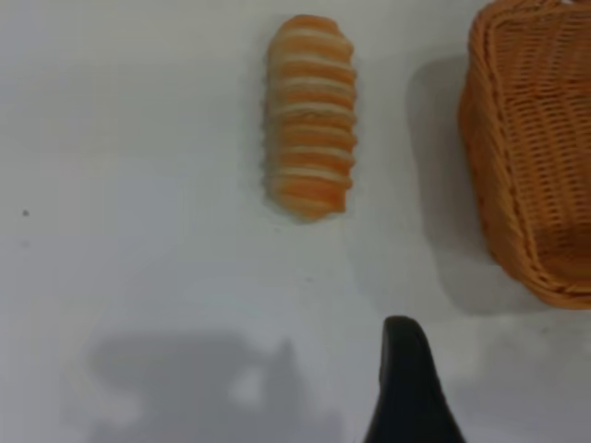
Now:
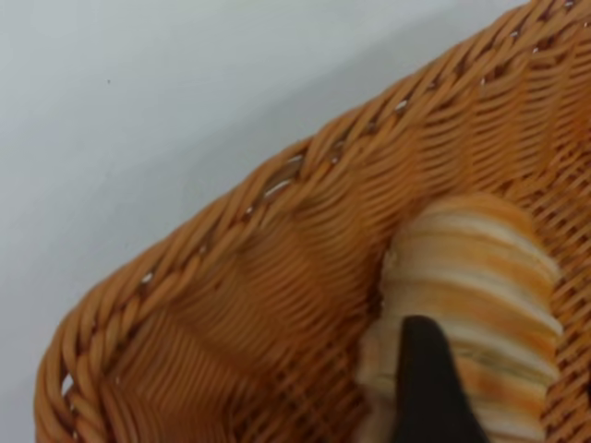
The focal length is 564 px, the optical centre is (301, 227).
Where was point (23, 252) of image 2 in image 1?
[379, 46]
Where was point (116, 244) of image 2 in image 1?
[415, 59]
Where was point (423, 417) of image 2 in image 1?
on the gripper
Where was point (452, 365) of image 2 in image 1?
on the gripper
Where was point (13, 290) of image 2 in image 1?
[372, 59]
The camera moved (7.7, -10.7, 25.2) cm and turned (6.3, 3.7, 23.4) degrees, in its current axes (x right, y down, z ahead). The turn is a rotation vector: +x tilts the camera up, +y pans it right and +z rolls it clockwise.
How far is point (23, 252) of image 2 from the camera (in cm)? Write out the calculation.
In image 1: (379, 46)
Lens distortion: small
Corrected for the turn = (379, 46) rotated by (-6.3, -3.7, -23.4) degrees = (278, 103)
Parallax in x = 278 - 23 = 255 px
Pixels from centre = 278 - 301 = -23 px
Depth = (focal length * move right - pixels from centre * move ahead) / parallax = (564 * 7.7 - (-23) * 25.2) / 255 = (4342.8 - (-579.6)) / 255 = 4922.4 / 255 = 19.3 cm
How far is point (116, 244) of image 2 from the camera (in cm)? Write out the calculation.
In image 1: (415, 59)
Lens distortion: small
Corrected for the turn = (415, 59) rotated by (-6.3, -3.7, -23.4) degrees = (315, 101)
Parallax in x = 315 - 116 = 199 px
Pixels from centre = 315 - 301 = 14 px
Depth = (focal length * move right - pixels from centre * move ahead) / parallax = (564 * 7.7 - 14 * 25.2) / 199 = (4342.8 - 352.8) / 199 = 3990 / 199 = 20.1 cm
